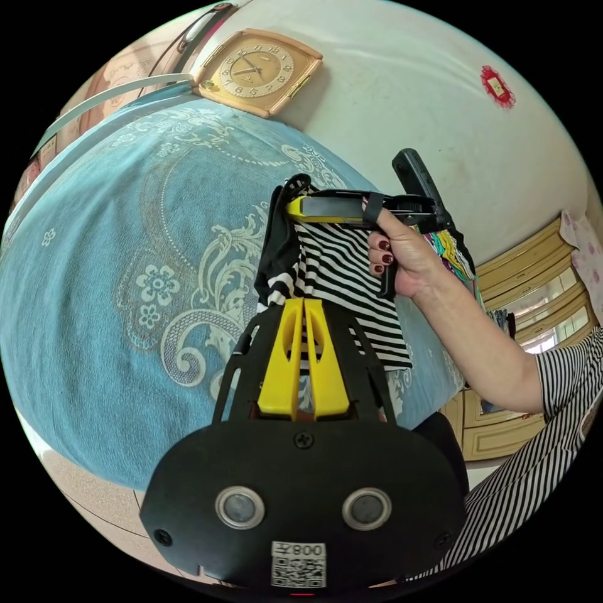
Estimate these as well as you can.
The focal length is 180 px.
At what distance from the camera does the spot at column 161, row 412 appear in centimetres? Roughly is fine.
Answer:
11 cm or so.
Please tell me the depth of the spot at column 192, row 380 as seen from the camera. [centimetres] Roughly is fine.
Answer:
Maybe 14 cm.
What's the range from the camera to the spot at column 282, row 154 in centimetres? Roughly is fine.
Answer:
41 cm.
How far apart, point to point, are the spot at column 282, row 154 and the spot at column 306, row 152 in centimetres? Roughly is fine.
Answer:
Looks like 18 cm.
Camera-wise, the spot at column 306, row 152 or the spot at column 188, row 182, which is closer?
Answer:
The spot at column 188, row 182 is closer to the camera.
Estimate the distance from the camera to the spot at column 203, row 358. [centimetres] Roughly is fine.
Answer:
I'd say 15 cm.
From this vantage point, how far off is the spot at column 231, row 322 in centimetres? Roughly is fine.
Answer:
Roughly 18 cm.
